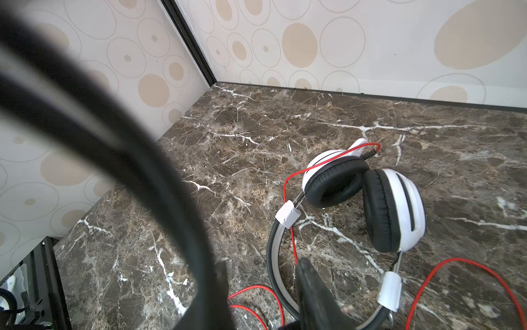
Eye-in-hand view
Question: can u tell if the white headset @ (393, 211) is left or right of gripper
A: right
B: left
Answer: A

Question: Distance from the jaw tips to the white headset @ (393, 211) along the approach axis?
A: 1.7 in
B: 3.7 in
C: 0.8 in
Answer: B

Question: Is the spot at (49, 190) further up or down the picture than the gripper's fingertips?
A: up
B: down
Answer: A

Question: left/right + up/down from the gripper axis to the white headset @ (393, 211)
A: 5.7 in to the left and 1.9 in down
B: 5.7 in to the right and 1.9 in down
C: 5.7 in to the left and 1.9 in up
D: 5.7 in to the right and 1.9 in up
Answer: B

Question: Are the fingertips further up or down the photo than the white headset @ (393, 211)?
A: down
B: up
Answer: A

